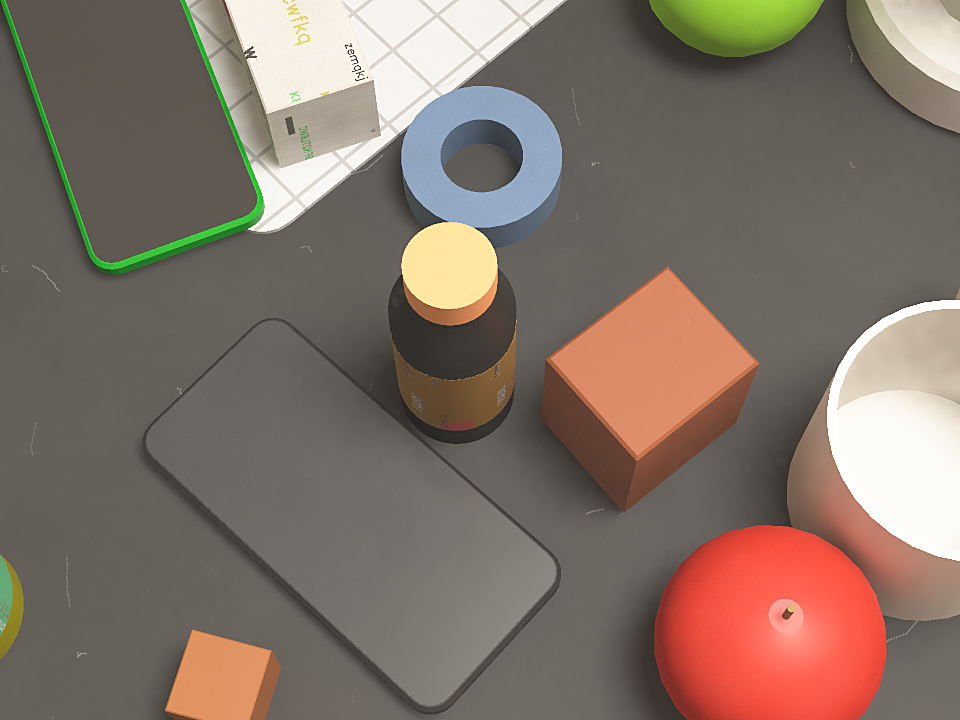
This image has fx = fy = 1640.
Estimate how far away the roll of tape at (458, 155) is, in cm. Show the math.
True size ≈ 6.3 cm
Edges: (404, 139), (559, 186)
Size in pixels = √((559 - 404)² + (186 - 139)²) = 162 px
Depth = focal length × true size / size in pixels = 1640 × 6.3 / 162 = 63.8 cm
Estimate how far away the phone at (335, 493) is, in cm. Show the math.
True size ≈ 15.2 cm
Edges: (204, 372), (503, 649)
Size in pixels = √((503 - 204)² + (649 - 372)²) = 408 px
Depth = focal length × true size / size in pixels = 1640 × 15.2 / 408 = 61.1 cm
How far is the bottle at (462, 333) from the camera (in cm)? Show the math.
True size ≈ 4.1 cm
Edges: (390, 333), (515, 333)
Size in pixels = 515 - 390 = 125 px
Depth = focal length × true size / size in pixels = 1640 × 4.1 / 125 = 53.8 cm
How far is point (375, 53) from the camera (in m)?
0.67
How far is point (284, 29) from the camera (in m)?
0.62
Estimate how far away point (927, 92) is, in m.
0.64
